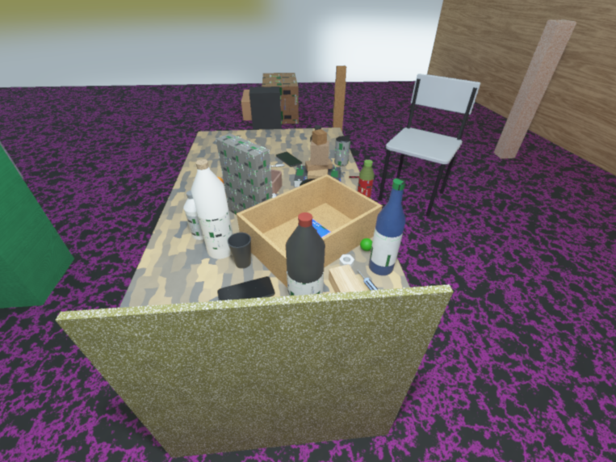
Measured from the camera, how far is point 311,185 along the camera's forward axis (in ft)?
3.67

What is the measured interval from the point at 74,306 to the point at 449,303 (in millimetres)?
2026

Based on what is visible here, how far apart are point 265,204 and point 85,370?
1199 millimetres

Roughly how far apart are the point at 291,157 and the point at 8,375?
160.1 cm

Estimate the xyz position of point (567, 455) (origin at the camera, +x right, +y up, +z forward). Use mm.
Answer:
(981, -844, 1194)

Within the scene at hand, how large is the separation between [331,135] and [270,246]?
1.06 metres

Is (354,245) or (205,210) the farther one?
(354,245)

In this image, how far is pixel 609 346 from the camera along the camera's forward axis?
1.54 m

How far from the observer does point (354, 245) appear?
102.2 cm

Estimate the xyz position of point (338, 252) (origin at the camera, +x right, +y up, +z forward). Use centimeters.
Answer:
(9.5, -6.5, 97.4)

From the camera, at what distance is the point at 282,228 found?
3.620 ft

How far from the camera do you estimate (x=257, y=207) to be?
1002 mm

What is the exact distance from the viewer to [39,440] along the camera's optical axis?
4.026ft

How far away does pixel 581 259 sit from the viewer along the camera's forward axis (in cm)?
199.6

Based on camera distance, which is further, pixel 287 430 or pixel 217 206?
pixel 287 430

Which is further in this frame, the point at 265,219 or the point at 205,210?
the point at 265,219

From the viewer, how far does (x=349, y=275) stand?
2.887 ft
